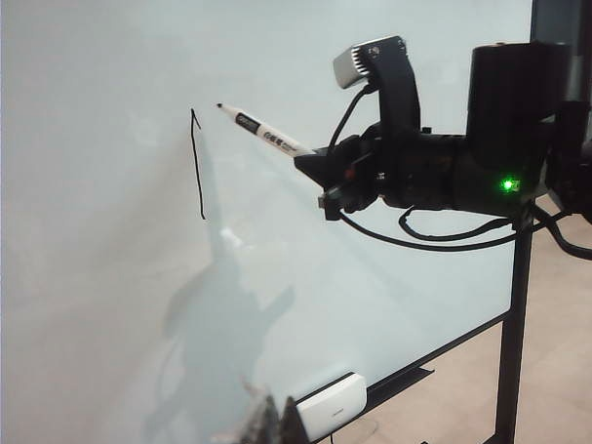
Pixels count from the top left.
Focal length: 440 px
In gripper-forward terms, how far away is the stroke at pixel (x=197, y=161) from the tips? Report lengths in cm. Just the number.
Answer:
39.5
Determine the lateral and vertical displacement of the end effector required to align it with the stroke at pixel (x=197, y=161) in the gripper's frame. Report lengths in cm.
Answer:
12.8 left and 8.4 down
